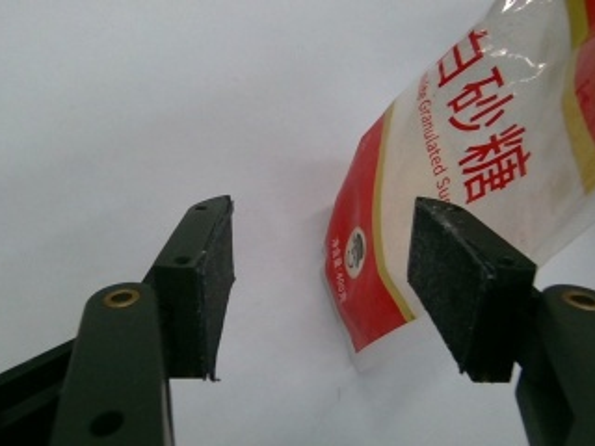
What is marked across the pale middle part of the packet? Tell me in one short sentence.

It has large red Chinese characters with smaller red English lettering alongside.

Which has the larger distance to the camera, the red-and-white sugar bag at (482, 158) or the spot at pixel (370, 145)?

spot at pixel (370, 145)

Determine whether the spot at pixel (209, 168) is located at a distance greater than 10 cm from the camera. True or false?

true

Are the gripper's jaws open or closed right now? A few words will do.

Open, with a wide gap

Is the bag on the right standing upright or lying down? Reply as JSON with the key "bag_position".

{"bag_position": "lying down"}

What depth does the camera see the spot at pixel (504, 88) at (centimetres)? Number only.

13.3

